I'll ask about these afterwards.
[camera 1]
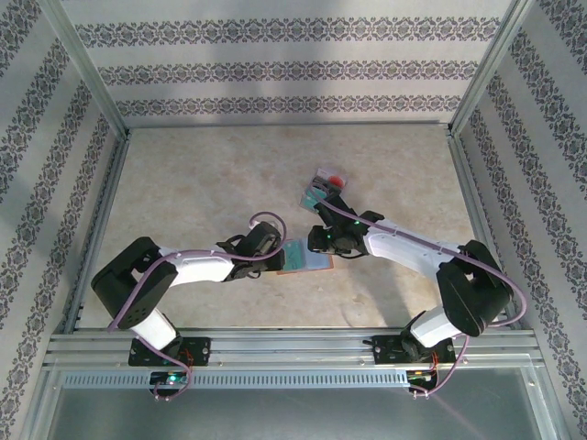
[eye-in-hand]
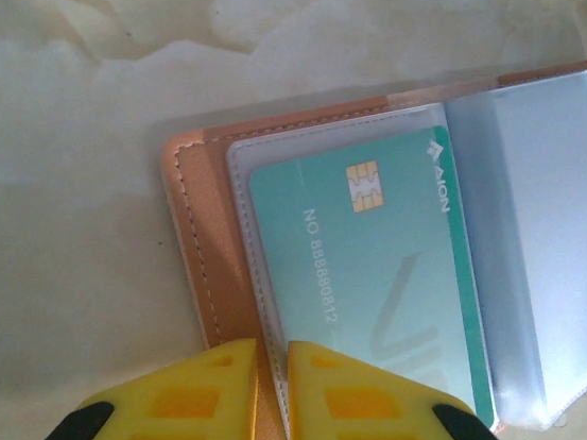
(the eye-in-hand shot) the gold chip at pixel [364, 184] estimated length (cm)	1.1
